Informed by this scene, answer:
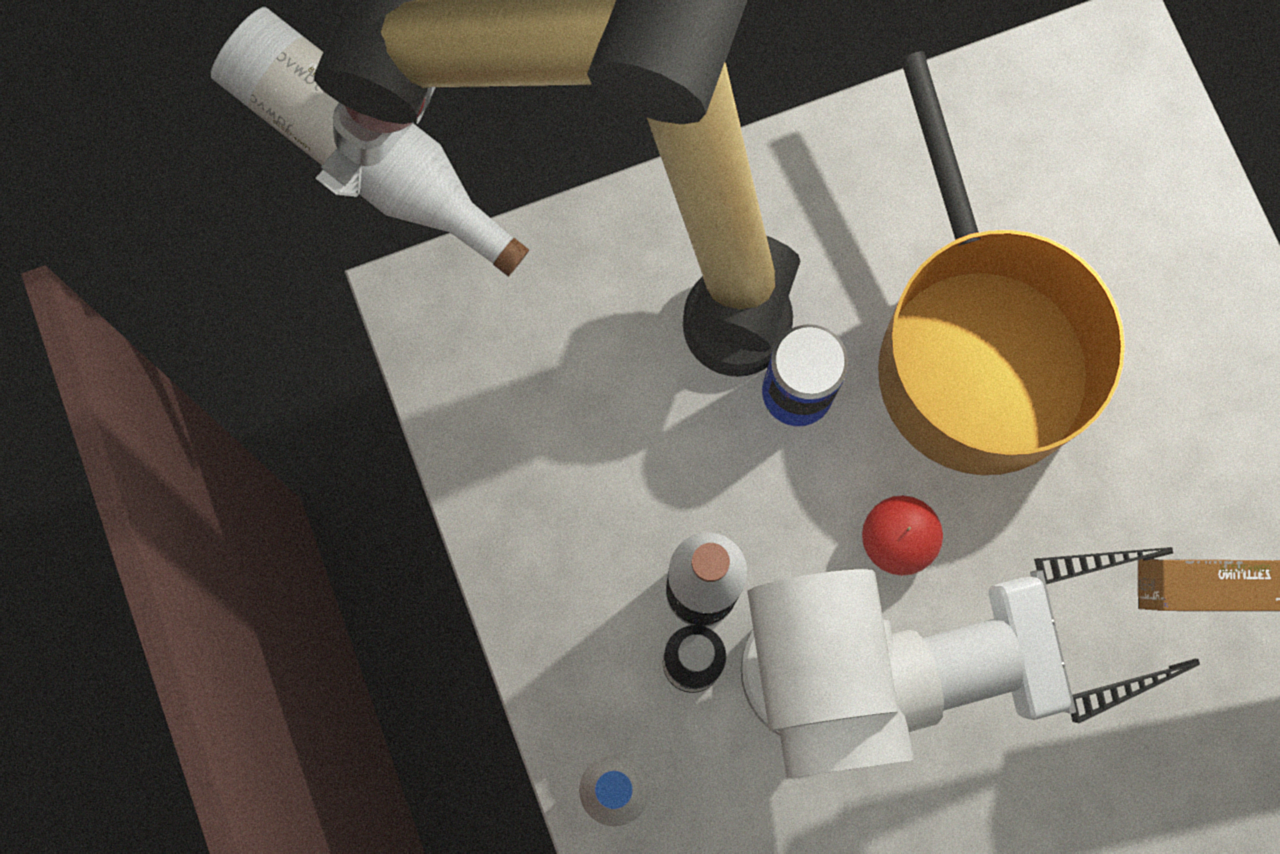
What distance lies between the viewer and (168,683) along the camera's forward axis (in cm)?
135.7

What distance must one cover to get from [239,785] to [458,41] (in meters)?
0.630

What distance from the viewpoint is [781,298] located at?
1.523m

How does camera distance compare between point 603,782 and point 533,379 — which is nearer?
point 603,782

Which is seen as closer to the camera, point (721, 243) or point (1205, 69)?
point (721, 243)

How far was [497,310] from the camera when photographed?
5.437 ft

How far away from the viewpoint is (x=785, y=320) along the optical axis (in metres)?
1.620

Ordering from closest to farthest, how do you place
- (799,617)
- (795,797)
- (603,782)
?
1. (799,617)
2. (603,782)
3. (795,797)

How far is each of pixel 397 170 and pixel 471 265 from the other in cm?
19.3

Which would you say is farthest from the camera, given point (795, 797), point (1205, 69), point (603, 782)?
point (1205, 69)

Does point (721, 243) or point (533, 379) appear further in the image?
point (533, 379)

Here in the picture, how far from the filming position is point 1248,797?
156.8cm

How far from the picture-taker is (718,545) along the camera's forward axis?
1409 mm

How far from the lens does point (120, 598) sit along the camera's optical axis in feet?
8.172

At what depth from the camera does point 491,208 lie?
2611 mm

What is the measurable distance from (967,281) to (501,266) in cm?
44.5

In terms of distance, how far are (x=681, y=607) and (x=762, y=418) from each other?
22.0 cm

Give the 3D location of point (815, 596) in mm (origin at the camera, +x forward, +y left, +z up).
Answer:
(1307, -129, -124)

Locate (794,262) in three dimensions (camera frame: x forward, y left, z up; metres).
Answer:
(1.530, -0.133, 0.141)

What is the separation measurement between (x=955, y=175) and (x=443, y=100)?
4.125 feet

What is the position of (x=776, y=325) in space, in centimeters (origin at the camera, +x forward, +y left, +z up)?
(152.8, -11.7, 8.7)

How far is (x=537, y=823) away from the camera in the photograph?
7.971ft

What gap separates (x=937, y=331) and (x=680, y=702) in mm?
416
